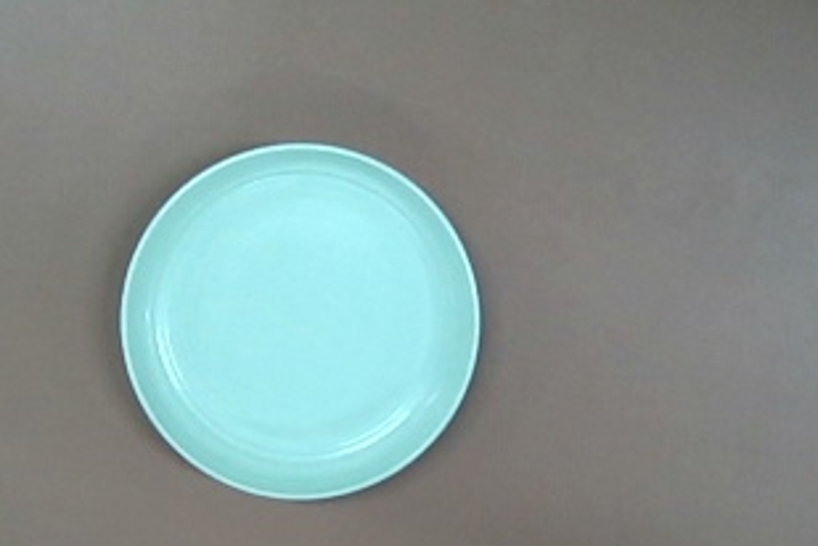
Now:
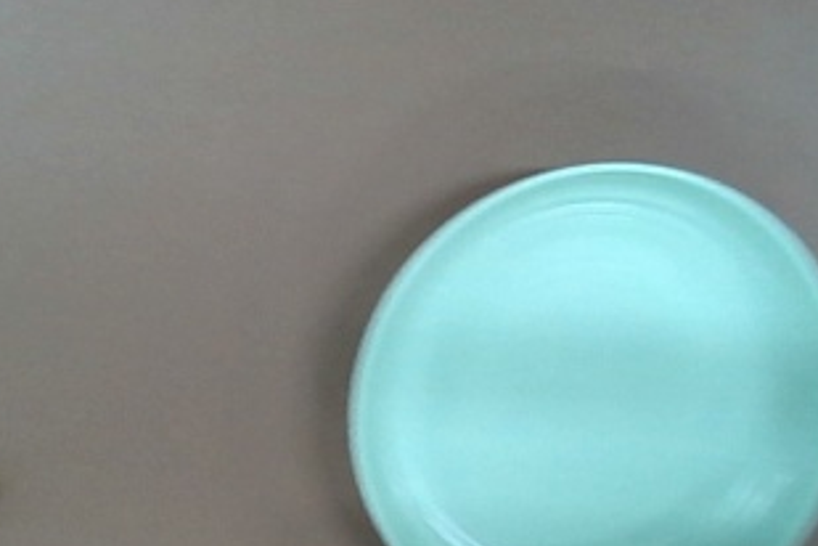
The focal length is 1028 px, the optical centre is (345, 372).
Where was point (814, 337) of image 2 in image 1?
[462, 306]
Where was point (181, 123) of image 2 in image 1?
[52, 56]
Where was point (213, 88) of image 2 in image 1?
[79, 37]
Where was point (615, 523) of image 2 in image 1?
[304, 413]
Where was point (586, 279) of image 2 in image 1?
[313, 230]
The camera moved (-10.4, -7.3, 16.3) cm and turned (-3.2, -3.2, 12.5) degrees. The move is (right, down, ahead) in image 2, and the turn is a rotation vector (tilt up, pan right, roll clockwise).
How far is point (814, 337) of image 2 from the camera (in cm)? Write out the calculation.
Match in image 1: (462, 306)
Lens distortion: small
With the camera's turn undone = (462, 306) rotated by (3.2, 3.2, -12.5) degrees = (497, 217)
Parallax in x = 497 - 814 = -317 px
Pixels from centre = 497 - 345 = 152 px
Depth = (focal length * move right - pixels from centre * move ahead) / parallax = (1028 * (-10.4) - 152 * 16.3) / (-317) = (-10691.2 - 2477.6) / (-317) = -13168.8 / (-317) = 41.5 cm
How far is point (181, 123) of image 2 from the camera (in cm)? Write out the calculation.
Match in image 1: (52, 56)
Lens distortion: small
With the camera's turn undone = (52, 56) rotated by (3.2, 3.2, -12.5) degrees = (41, 64)
Parallax in x = 41 - 181 = -140 px
Pixels from centre = 41 - 345 = -304 px
Depth = (focal length * move right - pixels from centre * move ahead) / parallax = (1028 * (-10.4) - (-304) * 16.3) / (-140) = (-10691.2 - (-4955.2)) / (-140) = -5736 / (-140) = 41.0 cm
